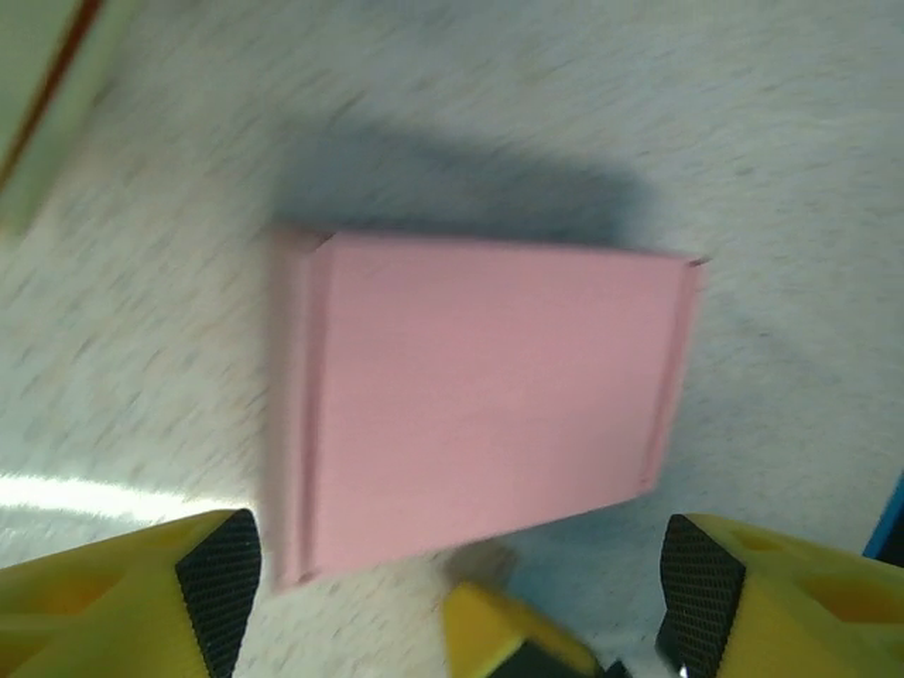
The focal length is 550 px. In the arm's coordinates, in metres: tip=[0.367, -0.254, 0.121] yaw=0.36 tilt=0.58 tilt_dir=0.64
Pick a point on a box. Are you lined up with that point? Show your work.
Box: at (480, 410)
Going straight down, the gripper lands at: (328, 398)
Offset right in the picture ≈ 0.049 m
Offset up in the picture ≈ -0.016 m
Picture right, in the arm's axes = (cos(yaw), sin(yaw)) = (cos(0.36), sin(0.36)) = (0.936, 0.352)
Picture up, in the arm's axes = (-sin(yaw), cos(yaw)) = (-0.352, 0.936)
Move = offset right × picture right + offset up × picture up = 0.049 × (0.936, 0.352) + (-0.016) × (-0.352, 0.936) = (0.051, 0.002) m
New position = tip + move = (0.367, -0.254) + (0.051, 0.002) = (0.418, -0.252) m
Distance to move = √(0.051² + 0.002²) = 0.051 m
Lined up (within 0.02 m)? 0.051 ≥ 0.02, so no
